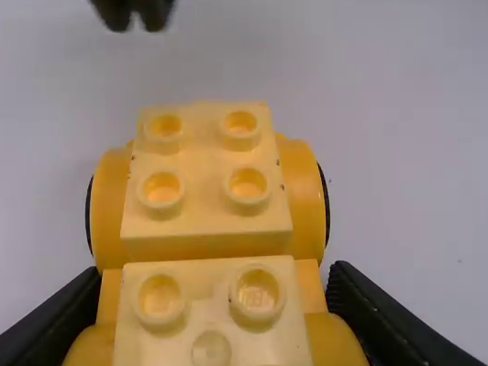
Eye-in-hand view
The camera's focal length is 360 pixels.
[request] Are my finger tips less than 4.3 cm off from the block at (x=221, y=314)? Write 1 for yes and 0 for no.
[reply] 1
